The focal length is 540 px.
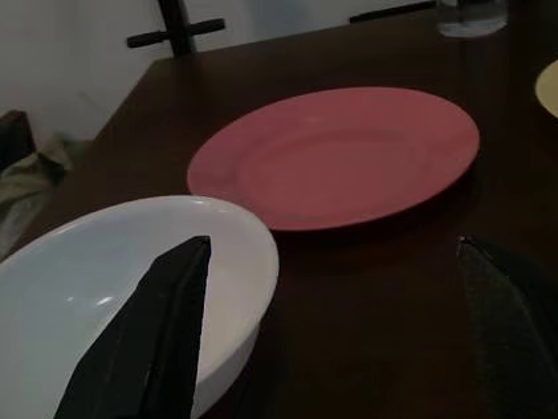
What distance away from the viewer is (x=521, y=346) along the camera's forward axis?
0.08 meters

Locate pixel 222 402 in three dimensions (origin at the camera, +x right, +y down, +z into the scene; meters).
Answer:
(-0.024, 0.082, 0.232)

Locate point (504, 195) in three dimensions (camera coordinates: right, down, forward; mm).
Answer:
(130, -8, 308)

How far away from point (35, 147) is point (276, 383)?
1.54 meters

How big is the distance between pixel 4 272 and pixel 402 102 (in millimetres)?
302

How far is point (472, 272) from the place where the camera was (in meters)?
0.10

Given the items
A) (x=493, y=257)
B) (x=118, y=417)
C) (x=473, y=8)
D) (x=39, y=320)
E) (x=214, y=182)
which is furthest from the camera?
(x=473, y=8)

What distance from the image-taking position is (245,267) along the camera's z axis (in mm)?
252

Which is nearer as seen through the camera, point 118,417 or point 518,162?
point 118,417

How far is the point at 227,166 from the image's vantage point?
15.69 inches

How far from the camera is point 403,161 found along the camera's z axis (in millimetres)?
362

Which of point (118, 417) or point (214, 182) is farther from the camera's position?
point (214, 182)

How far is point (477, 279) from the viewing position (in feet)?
0.32

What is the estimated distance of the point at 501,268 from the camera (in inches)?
3.54

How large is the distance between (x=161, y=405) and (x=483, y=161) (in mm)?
314

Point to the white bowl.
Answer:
[104,317]

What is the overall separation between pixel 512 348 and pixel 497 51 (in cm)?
48.2

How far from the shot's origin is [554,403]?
0.07m
